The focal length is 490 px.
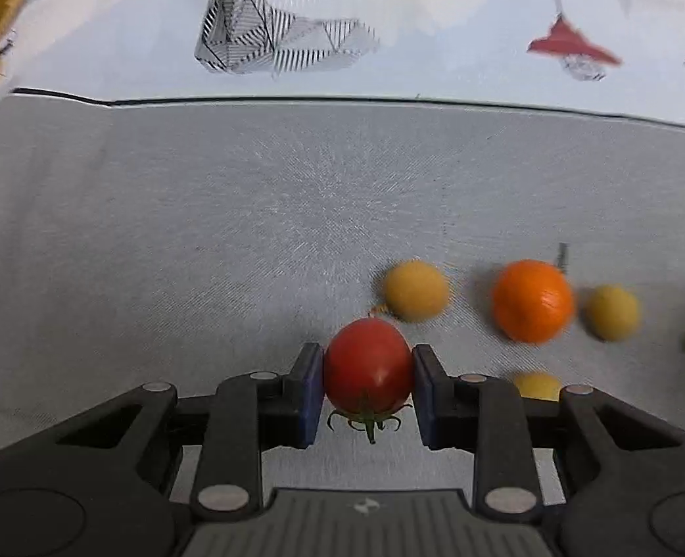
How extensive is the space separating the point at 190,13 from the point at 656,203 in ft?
1.149

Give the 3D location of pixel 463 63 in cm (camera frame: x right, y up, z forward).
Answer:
(8.1, 14.5, 30.1)

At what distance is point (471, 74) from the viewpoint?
0.975 ft

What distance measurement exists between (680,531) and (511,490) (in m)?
0.026

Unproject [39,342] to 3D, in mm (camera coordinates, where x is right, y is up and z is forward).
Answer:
(-156, -36, 216)

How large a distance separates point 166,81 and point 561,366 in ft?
0.957

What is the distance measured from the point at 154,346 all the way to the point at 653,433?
0.208m

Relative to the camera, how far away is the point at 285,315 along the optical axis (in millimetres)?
231

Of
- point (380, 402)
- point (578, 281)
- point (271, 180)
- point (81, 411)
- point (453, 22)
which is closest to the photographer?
point (380, 402)

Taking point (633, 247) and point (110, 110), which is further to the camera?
point (110, 110)

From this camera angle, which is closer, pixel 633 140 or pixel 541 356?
pixel 541 356

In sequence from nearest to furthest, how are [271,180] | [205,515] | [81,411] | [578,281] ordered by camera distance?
[205,515] → [81,411] → [578,281] → [271,180]

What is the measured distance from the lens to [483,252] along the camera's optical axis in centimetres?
24.5

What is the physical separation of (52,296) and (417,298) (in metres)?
0.188

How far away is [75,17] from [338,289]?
12.42 inches

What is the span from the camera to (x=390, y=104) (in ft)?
0.939

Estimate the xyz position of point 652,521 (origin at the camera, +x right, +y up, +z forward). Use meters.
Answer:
(0.041, -0.034, 0.050)

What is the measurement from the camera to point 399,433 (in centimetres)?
20.8

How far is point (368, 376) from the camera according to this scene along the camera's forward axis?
0.133 m

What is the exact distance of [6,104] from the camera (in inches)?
10.62

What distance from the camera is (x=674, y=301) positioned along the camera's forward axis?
0.231m

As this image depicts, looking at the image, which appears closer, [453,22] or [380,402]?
[380,402]

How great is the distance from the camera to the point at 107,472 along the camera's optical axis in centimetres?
6.5
